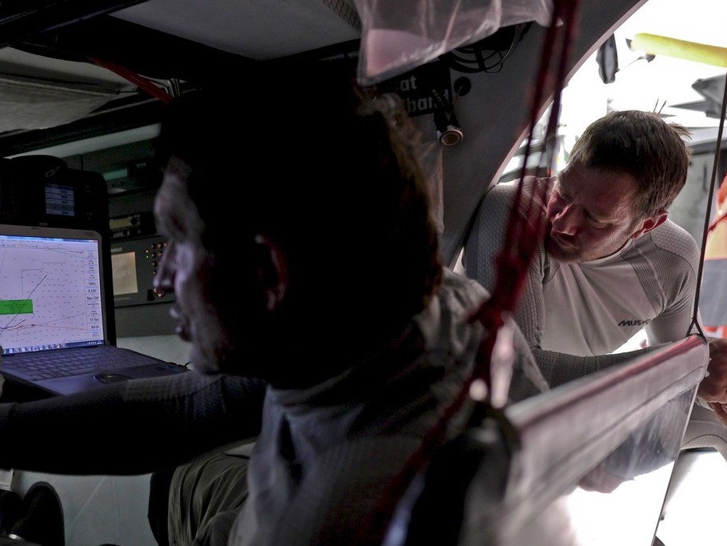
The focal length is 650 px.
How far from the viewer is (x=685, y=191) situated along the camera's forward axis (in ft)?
10.2

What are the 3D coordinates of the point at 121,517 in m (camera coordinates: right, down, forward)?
(-0.75, 0.76, 2.03)

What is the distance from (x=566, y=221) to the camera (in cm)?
139

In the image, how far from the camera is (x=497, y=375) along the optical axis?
402mm

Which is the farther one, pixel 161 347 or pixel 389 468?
pixel 161 347

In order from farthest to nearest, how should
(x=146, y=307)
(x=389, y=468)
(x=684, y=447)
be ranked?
1. (x=146, y=307)
2. (x=684, y=447)
3. (x=389, y=468)

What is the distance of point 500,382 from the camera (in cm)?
40

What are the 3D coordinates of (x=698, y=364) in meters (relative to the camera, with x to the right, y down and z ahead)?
(0.46, 0.12, 0.88)

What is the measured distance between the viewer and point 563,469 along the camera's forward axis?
425mm

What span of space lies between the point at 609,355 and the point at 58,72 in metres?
1.49

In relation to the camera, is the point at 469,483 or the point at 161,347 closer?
the point at 469,483

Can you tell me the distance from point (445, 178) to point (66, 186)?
37.9 inches

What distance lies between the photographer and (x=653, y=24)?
8.24 feet

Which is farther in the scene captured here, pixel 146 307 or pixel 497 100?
pixel 146 307

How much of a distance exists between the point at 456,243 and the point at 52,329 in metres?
0.98

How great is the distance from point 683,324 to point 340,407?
1.35 metres

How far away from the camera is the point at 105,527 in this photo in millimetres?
2062

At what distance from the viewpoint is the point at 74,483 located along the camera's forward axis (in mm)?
2101

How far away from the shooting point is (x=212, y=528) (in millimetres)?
837

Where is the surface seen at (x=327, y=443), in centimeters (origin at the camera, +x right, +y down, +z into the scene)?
(-3, 15, 57)

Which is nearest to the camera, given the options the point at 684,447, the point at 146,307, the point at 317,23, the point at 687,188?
the point at 317,23

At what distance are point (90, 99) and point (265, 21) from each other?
74cm

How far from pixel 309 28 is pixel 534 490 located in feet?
4.28
